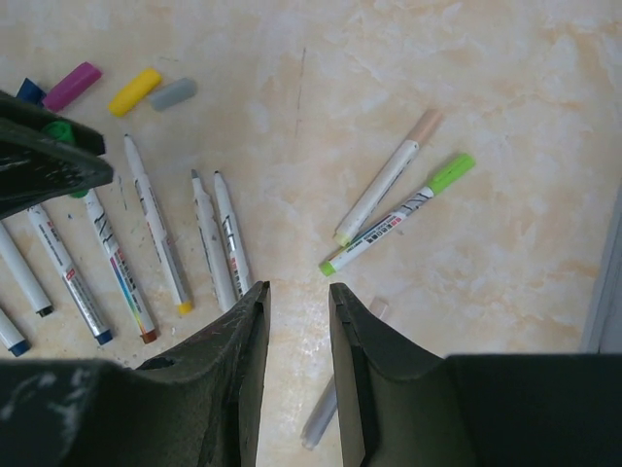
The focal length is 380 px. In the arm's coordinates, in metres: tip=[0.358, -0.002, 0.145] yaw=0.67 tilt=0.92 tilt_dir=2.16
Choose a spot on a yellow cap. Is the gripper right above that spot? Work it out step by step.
Yellow cap: at (150, 78)
Where the gripper would land: (283, 271)
Gap right in the image ≈ -0.094 m
Gap up in the image ≈ 0.132 m
Image right, in the arm's axes = (cos(yaw), sin(yaw)) = (cos(0.67), sin(0.67)) = (0.784, 0.621)
Image up, in the arm's axes = (-sin(yaw), cos(yaw)) = (-0.621, 0.784)
Move = gap right × image right + gap up × image up = -0.094 × (0.784, 0.621) + 0.132 × (-0.621, 0.784) = (-0.156, 0.045) m
New position = tip + move = (0.358, -0.002) + (-0.156, 0.045) = (0.202, 0.043) m
Distance to move = √((-0.156)² + 0.045²) = 0.162 m
Lined up (within 0.02 m)? 0.162 ≥ 0.02, so no
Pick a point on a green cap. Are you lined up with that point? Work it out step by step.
Green cap: at (463, 162)
Where the gripper would land: (283, 271)
Gap right in the image ≈ 0.132 m
Gap up in the image ≈ 0.082 m
Image right, in the arm's axes = (cos(yaw), sin(yaw)) = (cos(0.67), sin(0.67)) = (0.784, 0.621)
Image up, in the arm's axes = (-sin(yaw), cos(yaw)) = (-0.621, 0.784)
Move = gap right × image right + gap up × image up = 0.132 × (0.784, 0.621) + 0.082 × (-0.621, 0.784) = (0.053, 0.146) m
New position = tip + move = (0.358, -0.002) + (0.053, 0.146) = (0.411, 0.144) m
Distance to move = √(0.053² + 0.146²) = 0.155 m
Lined up (within 0.02 m)? 0.155 ≥ 0.02, so no
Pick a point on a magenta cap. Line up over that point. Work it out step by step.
Magenta cap: at (85, 75)
Where the gripper would land: (283, 271)
Gap right in the image ≈ -0.136 m
Gap up in the image ≈ 0.131 m
Image right, in the arm's axes = (cos(yaw), sin(yaw)) = (cos(0.67), sin(0.67)) = (0.784, 0.621)
Image up, in the arm's axes = (-sin(yaw), cos(yaw)) = (-0.621, 0.784)
Move = gap right × image right + gap up × image up = -0.136 × (0.784, 0.621) + 0.131 × (-0.621, 0.784) = (-0.188, 0.018) m
New position = tip + move = (0.358, -0.002) + (-0.188, 0.018) = (0.170, 0.016) m
Distance to move = √((-0.188)² + 0.018²) = 0.189 m
Already lined up (within 0.02 m)? 0.189 ≥ 0.02, so no
